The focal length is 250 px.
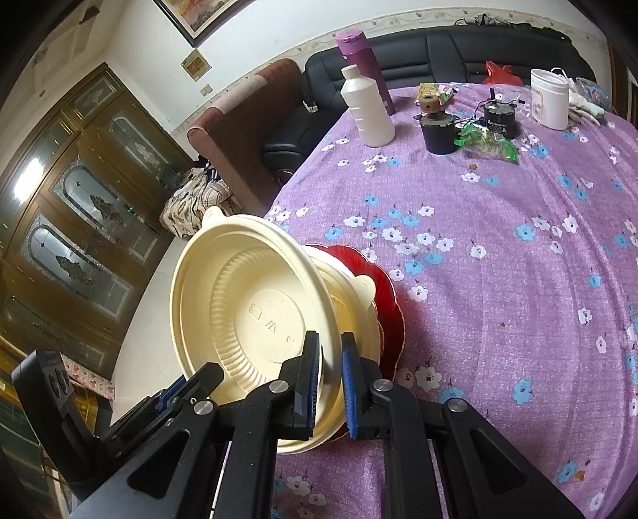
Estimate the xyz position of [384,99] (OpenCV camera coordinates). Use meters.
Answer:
(0.129, -0.385, 0.430)

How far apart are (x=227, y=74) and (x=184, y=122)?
1.05 m

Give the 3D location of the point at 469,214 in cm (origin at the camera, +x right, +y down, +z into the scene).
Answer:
(17.7, -7.4, 25.9)

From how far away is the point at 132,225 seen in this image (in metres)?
2.21

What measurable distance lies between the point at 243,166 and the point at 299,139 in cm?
34.8

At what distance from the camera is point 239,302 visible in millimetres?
187

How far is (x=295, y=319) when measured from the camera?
6.53 inches

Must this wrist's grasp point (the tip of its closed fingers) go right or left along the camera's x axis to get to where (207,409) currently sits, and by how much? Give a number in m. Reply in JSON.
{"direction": "left", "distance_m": 0.038}

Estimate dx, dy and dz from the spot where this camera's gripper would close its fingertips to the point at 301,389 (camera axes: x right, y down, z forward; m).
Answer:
(-0.009, 0.002, -0.053)

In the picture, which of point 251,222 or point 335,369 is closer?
point 335,369

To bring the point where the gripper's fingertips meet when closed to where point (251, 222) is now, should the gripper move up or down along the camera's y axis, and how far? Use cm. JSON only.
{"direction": "up", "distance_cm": 6.5}

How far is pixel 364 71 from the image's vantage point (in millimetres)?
376

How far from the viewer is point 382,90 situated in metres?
0.41

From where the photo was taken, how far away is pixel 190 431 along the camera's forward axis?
5.2cm

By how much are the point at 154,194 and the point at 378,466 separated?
3344mm

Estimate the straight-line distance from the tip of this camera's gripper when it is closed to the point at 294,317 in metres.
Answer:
0.04

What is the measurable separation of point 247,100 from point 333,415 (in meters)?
1.53

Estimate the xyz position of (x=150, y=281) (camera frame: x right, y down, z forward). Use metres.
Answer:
(-2.113, 0.081, 2.430)

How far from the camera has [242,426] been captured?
0.06m

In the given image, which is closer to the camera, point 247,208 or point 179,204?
point 247,208

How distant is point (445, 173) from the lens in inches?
11.98

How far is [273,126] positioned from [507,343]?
158.5cm

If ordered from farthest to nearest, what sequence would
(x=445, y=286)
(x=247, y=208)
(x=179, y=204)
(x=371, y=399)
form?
(x=179, y=204), (x=247, y=208), (x=445, y=286), (x=371, y=399)

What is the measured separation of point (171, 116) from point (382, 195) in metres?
3.26

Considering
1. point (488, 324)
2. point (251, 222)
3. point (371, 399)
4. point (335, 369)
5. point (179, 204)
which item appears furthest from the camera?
point (179, 204)

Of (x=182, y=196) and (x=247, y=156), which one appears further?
(x=182, y=196)

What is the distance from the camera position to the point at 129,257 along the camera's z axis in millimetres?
2218
